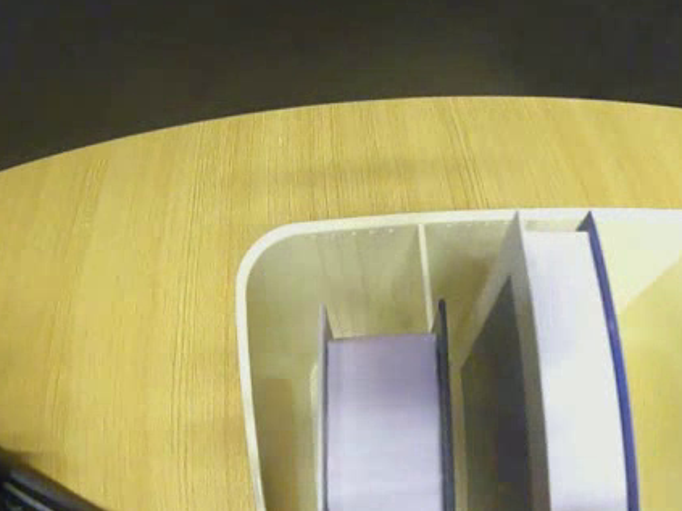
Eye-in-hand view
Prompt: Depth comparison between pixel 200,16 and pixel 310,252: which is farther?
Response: pixel 200,16

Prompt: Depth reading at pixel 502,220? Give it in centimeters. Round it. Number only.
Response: 25

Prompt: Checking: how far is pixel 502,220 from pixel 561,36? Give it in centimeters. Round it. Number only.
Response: 31

